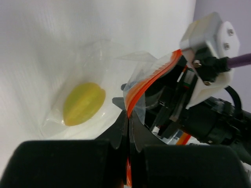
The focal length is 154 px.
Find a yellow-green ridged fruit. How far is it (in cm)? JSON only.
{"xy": [83, 103], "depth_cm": 31.8}
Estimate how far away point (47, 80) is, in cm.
26.4
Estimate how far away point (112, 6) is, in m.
0.311
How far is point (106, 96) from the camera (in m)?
0.378
